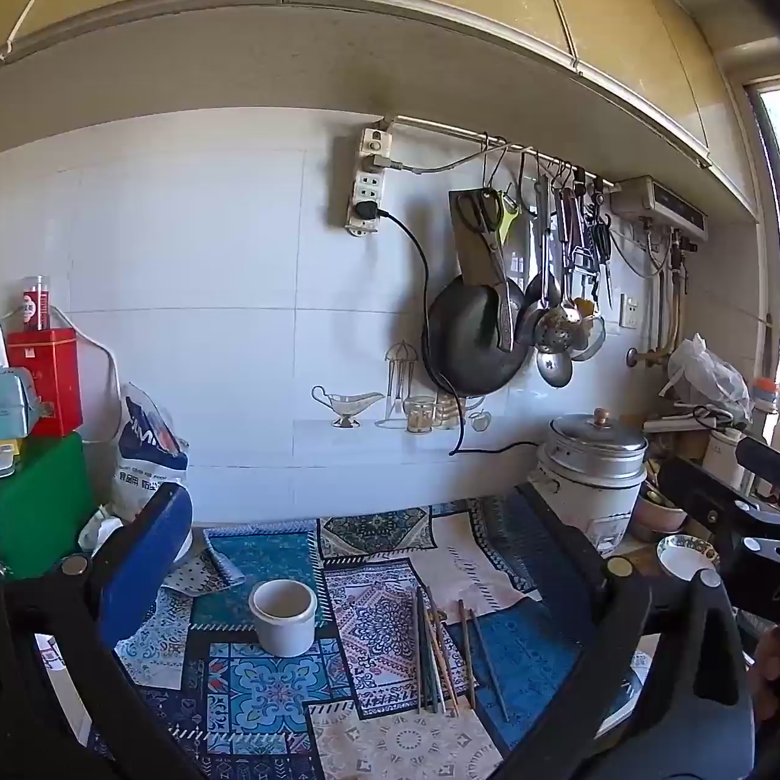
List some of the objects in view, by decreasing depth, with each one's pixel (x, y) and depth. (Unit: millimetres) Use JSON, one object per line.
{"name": "black frying pan", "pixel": [461, 353], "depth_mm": 634}
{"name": "black scissors", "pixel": [600, 230], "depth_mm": 618}
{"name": "white power strip", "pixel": [368, 178], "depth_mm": 582}
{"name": "black scissors", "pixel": [481, 210], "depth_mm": 579}
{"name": "blue white plastic bag", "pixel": [149, 454], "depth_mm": 532}
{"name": "red box", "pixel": [50, 356], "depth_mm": 498}
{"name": "white ceramic cup", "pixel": [283, 611], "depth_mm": 463}

